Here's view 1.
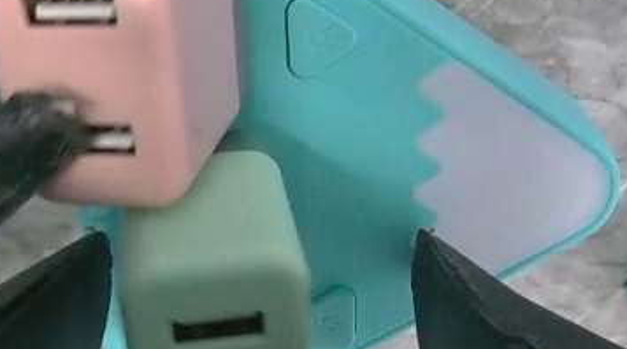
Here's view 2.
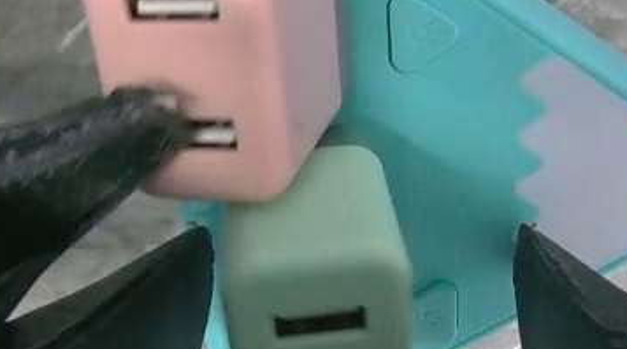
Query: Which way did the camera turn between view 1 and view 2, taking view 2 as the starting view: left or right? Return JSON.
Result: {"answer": "right"}
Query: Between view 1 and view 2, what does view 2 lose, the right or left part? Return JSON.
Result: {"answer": "right"}
